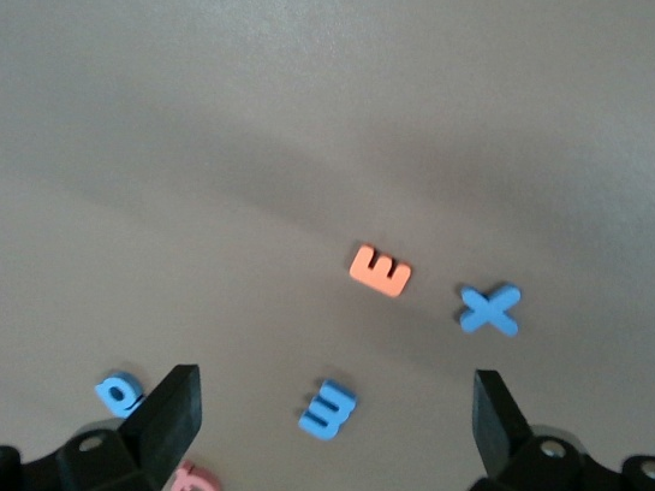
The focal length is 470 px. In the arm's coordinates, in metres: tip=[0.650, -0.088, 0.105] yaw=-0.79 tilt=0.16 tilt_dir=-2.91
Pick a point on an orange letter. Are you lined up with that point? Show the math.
Orange letter: at (367, 270)
Going straight down, the gripper lands at: (364, 281)
Gap right in the image ≈ 0.002 m
Gap up in the image ≈ 0.006 m
Image right, in the arm's axes = (cos(yaw), sin(yaw)) = (cos(-0.79), sin(-0.79)) = (0.704, -0.710)
Image up, in the arm's axes = (-sin(yaw), cos(yaw)) = (0.710, 0.704)
Move = gap right × image right + gap up × image up = 0.002 × (0.704, -0.710) + 0.006 × (0.710, 0.704) = (0.006, 0.003) m
New position = tip + move = (0.650, -0.088) + (0.006, 0.003) = (0.656, -0.085) m
Length of the move = √(0.006² + 0.003²) = 0.007 m
Lined up (within 0.02 m)? 0.007 < 0.02, so yes
